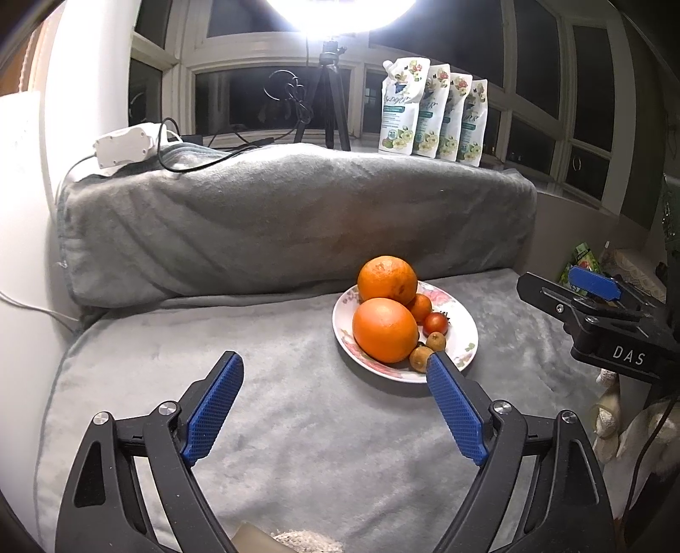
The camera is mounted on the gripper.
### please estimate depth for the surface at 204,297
Maybe 34.0 centimeters.

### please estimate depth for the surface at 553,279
Maybe 60.0 centimeters.

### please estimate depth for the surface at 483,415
Maybe 6.7 centimeters.

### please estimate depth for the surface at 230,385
Maybe 9.7 centimeters.

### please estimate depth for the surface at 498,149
Maybe 112.7 centimeters.

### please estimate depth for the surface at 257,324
Maybe 32.2 centimeters.

